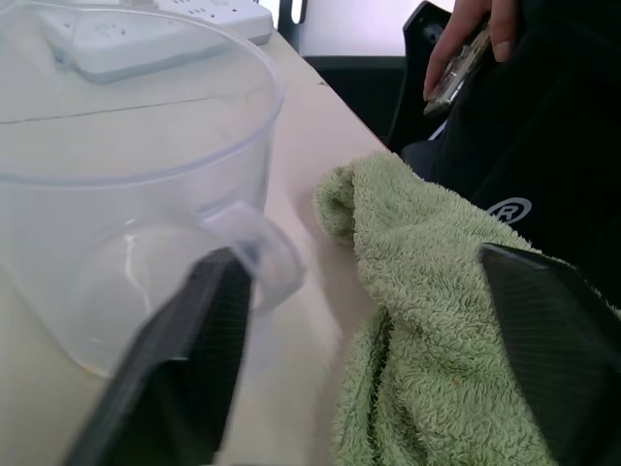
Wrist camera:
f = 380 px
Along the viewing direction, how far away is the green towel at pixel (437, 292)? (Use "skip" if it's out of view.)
Approximately 0.145m.
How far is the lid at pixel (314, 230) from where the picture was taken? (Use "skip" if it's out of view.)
skip
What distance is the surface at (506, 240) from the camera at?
Approximately 0.168m.
